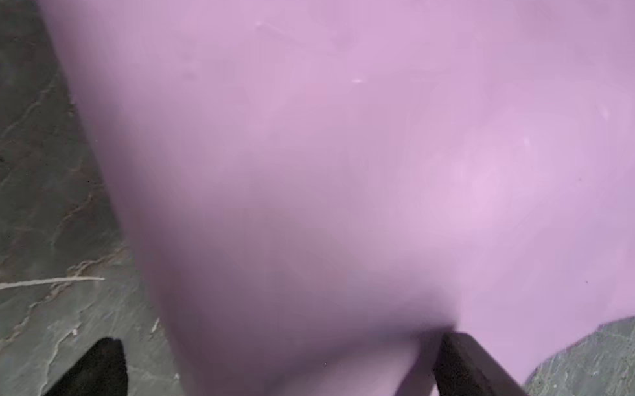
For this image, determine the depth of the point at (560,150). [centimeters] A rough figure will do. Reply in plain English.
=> The point at (560,150) lies at roughly 9 centimeters from the camera.
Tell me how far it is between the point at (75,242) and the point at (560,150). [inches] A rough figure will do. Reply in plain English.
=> The segment joining the point at (75,242) and the point at (560,150) has a length of 5 inches.
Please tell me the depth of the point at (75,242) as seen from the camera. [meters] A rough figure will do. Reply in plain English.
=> The camera is separated from the point at (75,242) by 0.13 meters.
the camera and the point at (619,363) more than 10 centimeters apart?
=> yes
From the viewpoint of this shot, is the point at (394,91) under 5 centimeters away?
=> no
